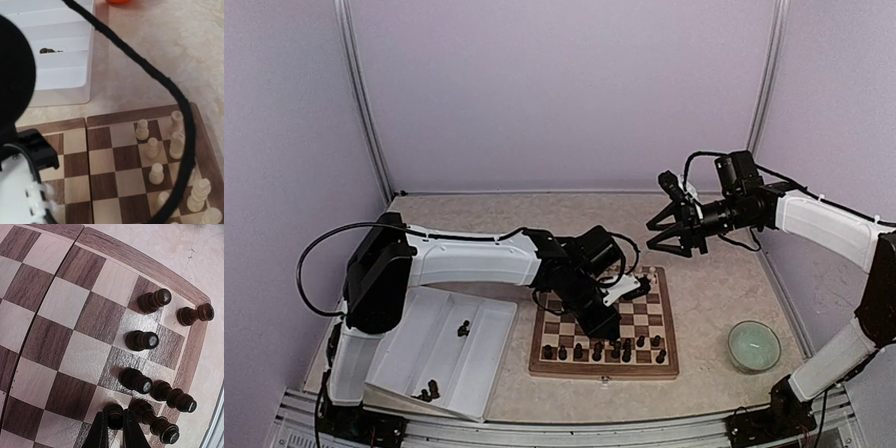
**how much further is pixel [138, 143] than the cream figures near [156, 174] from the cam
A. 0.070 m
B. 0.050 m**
B

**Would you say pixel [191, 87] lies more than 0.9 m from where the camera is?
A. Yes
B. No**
B

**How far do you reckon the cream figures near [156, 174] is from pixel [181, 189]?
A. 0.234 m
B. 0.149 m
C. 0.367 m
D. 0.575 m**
B

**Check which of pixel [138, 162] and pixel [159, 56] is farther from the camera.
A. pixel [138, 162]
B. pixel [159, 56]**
B

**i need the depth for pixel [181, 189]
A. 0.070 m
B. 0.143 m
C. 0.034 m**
B

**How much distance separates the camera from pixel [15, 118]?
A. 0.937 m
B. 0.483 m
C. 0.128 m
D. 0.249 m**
C

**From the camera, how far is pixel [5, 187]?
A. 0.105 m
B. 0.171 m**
B

